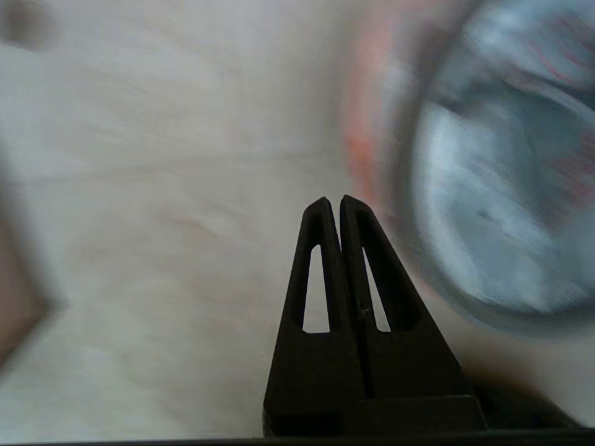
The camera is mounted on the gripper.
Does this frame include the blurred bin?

Yep

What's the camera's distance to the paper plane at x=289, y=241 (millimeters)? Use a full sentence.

I don't see the paper plane anywhere in the frame.

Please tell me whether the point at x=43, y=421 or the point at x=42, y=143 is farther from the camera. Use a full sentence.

Between the point at x=43, y=421 and the point at x=42, y=143, the object deeper in the scene is the point at x=43, y=421.

